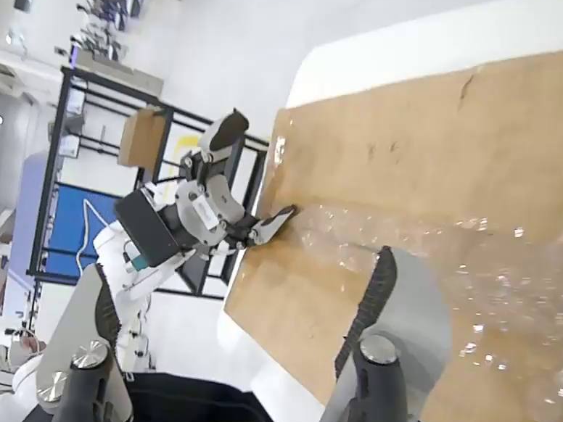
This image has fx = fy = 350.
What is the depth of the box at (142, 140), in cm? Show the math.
Physical size ≈ 23.5 cm
Opposite edges: (138, 166), (148, 106)
Size in the image = √((148 − 138)² + (166 − 106)²) = 61 px
Distance from the camera = focal length × physical size ÷ size in the image = 350 × 23.5 ÷ 61 = 134.8 cm
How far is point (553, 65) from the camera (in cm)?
15.1
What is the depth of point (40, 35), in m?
4.684
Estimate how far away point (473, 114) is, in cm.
18.6
